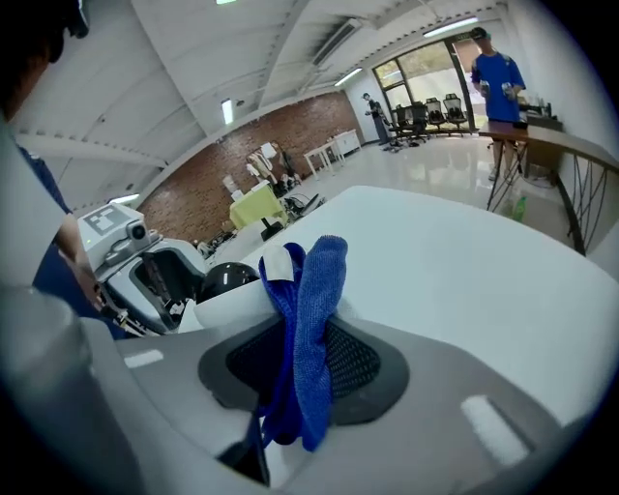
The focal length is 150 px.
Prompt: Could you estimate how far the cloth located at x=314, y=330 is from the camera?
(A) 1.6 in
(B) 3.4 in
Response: (B) 3.4 in

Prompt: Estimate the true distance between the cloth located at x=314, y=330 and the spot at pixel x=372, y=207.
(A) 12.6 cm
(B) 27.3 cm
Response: (B) 27.3 cm

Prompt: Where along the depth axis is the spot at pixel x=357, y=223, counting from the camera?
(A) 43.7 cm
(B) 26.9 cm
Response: (B) 26.9 cm

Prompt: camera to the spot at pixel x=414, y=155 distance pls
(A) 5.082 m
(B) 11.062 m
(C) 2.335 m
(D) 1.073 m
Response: (C) 2.335 m

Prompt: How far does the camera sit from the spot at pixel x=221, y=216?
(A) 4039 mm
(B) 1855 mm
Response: (A) 4039 mm

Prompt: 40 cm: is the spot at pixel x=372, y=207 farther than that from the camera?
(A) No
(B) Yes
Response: (A) No

